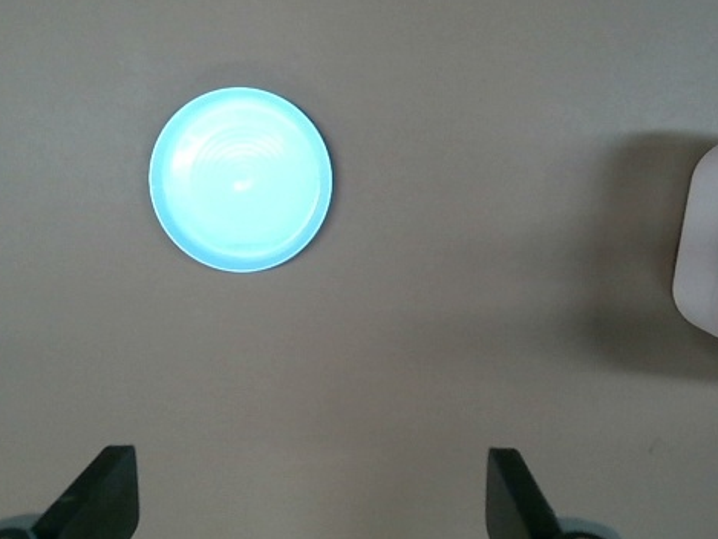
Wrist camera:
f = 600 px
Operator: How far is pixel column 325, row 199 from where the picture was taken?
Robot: 603 mm
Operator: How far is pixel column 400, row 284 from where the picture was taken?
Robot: 631 mm
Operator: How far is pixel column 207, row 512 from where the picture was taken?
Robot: 664 mm
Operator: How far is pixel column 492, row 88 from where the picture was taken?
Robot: 604 mm
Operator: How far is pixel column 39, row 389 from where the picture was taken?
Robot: 642 mm
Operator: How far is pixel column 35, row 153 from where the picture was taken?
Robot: 607 mm
